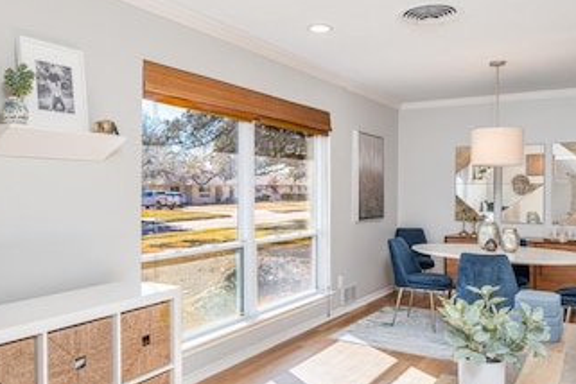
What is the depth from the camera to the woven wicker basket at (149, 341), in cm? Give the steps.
Edges: (169, 301), (122, 381)
Actual size parallel to the image plane ≈ 44.7 cm
Size in pixels = √((169 - 122)² + (381 - 301)²) = 93 px
Focal length ≈ 520 px
Distance from the camera = focal length × actual size / size in pixels = 520 × 44.7 / 93 = 249.9 cm
